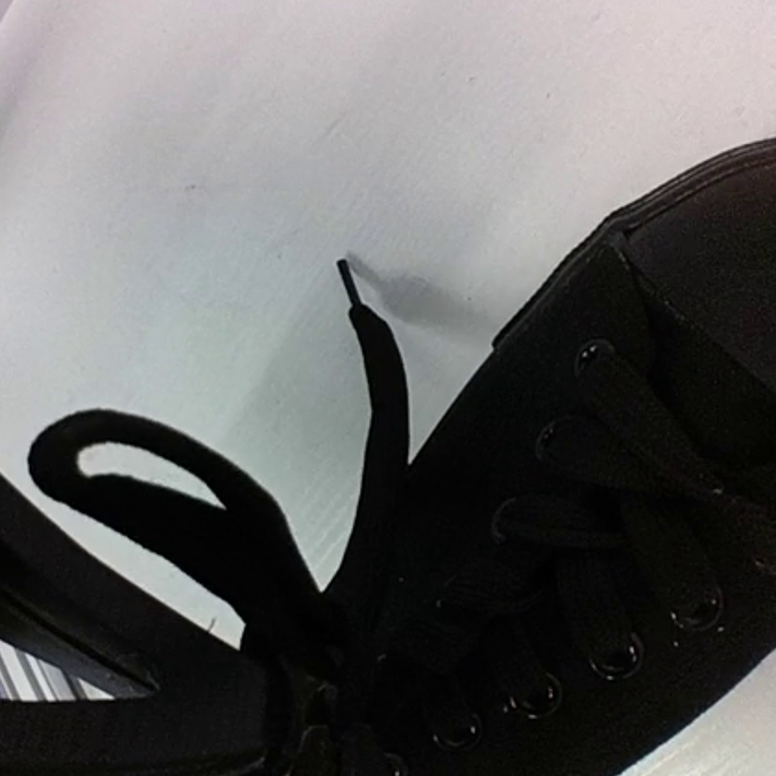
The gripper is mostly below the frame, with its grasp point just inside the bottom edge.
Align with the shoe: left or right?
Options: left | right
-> right
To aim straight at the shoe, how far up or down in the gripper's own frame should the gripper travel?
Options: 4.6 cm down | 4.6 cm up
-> 4.6 cm up
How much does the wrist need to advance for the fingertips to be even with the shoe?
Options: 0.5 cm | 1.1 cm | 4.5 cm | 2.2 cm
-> 2.2 cm
